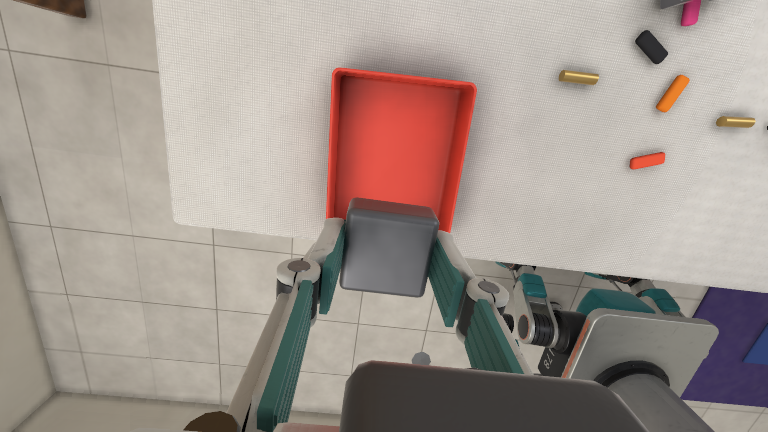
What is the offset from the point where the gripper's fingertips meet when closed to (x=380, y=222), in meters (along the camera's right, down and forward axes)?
(-0.004, -0.019, -0.009)

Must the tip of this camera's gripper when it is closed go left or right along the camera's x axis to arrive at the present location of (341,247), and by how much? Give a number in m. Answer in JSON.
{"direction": "left", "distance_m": 0.024}

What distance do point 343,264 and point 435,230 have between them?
0.176ft

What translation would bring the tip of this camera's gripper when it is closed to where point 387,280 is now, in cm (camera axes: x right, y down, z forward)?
(0.0, 1.4, 0.3)

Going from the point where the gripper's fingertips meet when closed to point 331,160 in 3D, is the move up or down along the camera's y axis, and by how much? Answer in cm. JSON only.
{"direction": "up", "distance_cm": 8.0}

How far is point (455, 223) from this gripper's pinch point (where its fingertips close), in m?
0.25

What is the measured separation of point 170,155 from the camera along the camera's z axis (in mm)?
370

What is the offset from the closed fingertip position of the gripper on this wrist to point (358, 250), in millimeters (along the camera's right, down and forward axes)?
(-16, -4, -3)

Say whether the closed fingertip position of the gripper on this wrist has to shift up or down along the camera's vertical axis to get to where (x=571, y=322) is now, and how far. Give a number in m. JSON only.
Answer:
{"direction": "down", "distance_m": 0.243}

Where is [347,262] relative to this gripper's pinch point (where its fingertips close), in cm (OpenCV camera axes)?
(-2.2, 0.3, -0.1)

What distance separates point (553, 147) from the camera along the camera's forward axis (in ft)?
1.23

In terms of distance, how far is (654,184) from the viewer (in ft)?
1.29

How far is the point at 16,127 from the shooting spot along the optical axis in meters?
1.05

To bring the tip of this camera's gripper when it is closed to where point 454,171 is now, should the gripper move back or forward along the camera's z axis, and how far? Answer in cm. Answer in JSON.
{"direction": "forward", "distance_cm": 17.5}

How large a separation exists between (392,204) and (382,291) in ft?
0.16

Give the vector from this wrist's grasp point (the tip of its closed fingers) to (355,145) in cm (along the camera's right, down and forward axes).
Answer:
(-3.6, -10.5, 19.5)

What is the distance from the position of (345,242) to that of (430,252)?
0.05m

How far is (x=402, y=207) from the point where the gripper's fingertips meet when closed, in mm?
29

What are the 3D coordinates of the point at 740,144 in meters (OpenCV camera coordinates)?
(0.433, -0.087, 0.379)

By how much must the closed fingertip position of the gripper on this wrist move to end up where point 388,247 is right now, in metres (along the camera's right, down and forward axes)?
(0.000, -0.006, -0.004)
